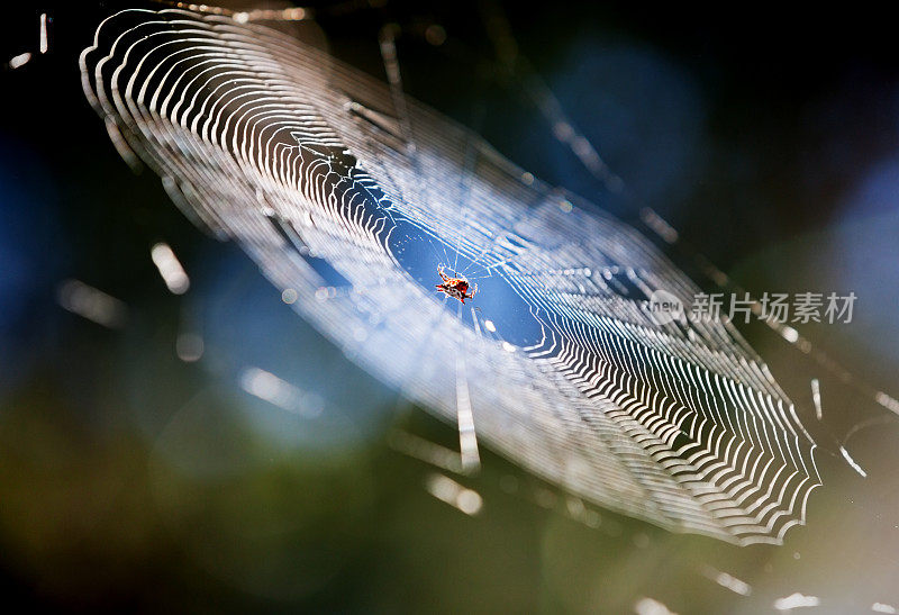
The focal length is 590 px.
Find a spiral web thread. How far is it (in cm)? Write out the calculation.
Location: (491, 217)
Endpoints: (98, 32), (800, 509)
Size in the image = √((800 - 98)² + (509 - 32)²) = 849 px
Actual size ≈ 20.0 cm
Distance from the camera = focal length × actual size / size in the image = 590 × 20.0 / 849 = 13.9 cm
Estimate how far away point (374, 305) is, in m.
0.172
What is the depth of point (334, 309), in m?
0.173
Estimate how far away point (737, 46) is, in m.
0.129
